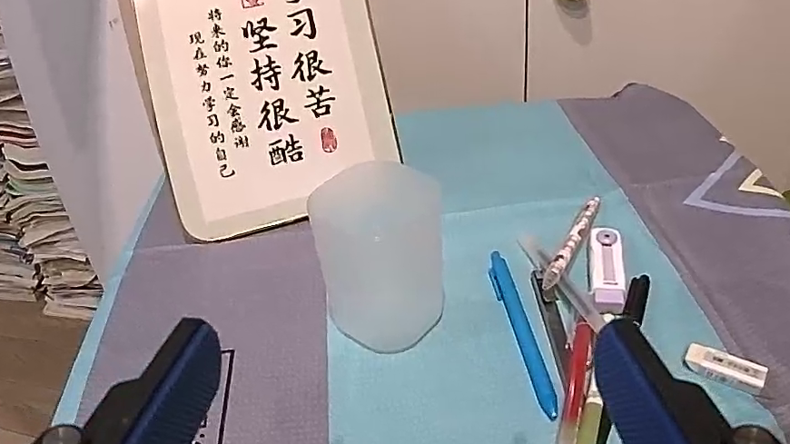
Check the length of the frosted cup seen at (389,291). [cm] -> 11.7 centimetres.
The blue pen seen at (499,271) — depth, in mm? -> 380 millimetres.
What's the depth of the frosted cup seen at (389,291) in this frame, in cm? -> 30.8 centimetres.
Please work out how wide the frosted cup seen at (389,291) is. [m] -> 0.070 metres.
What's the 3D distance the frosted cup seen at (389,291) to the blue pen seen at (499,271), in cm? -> 10.3 centimetres.
